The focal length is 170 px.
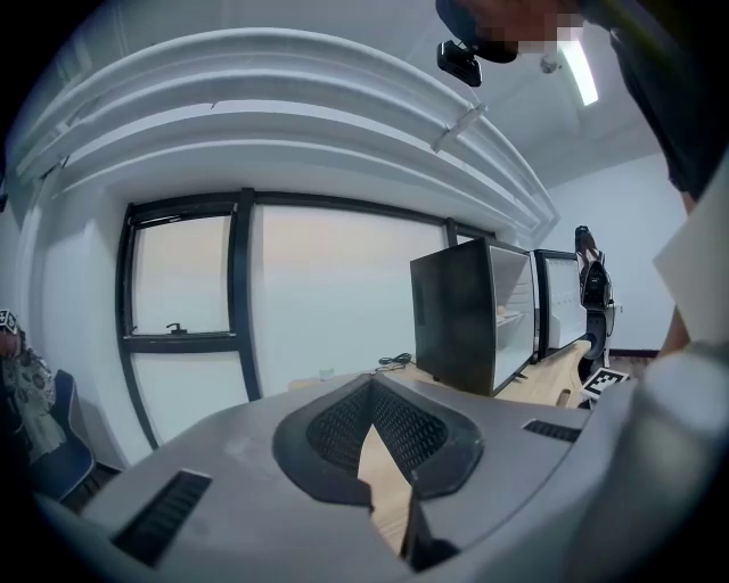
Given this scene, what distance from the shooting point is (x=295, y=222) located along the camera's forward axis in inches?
39.81

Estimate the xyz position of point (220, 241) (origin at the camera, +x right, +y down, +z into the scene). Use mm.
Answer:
(-844, -282, 798)

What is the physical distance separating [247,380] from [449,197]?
1799 millimetres

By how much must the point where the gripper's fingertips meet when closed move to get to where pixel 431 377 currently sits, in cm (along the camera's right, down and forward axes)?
(25.2, 29.9, 52.3)

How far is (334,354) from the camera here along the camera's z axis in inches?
40.67

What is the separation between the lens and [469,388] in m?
0.447

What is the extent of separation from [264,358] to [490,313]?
1096 mm

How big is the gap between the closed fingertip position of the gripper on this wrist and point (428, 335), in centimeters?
57.1

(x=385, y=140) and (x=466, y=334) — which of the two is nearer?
(x=466, y=334)

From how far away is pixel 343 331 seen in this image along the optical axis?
1066 millimetres

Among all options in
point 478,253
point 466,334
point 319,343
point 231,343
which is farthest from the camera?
point 319,343

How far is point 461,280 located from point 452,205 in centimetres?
111.8

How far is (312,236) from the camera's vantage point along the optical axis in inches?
41.19

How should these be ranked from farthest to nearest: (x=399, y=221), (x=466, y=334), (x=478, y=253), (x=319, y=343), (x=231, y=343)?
(x=399, y=221) → (x=319, y=343) → (x=231, y=343) → (x=466, y=334) → (x=478, y=253)

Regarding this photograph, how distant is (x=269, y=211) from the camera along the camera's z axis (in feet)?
3.124

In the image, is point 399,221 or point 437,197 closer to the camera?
point 437,197

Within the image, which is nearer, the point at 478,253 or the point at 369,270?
the point at 478,253

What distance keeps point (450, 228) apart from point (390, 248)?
2.366ft

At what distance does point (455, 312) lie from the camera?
50.8 cm

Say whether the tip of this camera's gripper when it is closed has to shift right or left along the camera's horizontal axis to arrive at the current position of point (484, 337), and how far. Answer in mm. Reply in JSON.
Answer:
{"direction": "right", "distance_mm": 316}

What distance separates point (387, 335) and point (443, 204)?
112.4 centimetres

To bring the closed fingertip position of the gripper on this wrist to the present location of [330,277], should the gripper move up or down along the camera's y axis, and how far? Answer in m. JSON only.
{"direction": "up", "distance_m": 0.139}

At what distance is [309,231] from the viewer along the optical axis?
103.9 centimetres

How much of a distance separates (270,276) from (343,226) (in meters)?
0.575

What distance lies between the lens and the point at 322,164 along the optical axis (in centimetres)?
77.8

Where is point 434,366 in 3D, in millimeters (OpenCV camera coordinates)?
(253, 283, 593)

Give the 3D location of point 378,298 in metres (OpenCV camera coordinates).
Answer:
(0.081, 0.056, 1.177)
